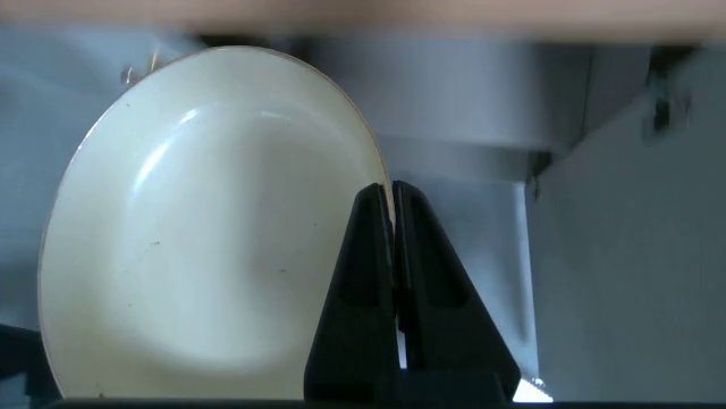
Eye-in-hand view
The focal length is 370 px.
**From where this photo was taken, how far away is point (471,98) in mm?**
542 mm

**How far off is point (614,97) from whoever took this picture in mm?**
379 mm

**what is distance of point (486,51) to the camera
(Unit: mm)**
545 mm

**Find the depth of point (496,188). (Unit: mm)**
778 mm

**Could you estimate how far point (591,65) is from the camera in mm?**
489 mm

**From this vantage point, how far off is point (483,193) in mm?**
781 mm

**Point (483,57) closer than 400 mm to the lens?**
No

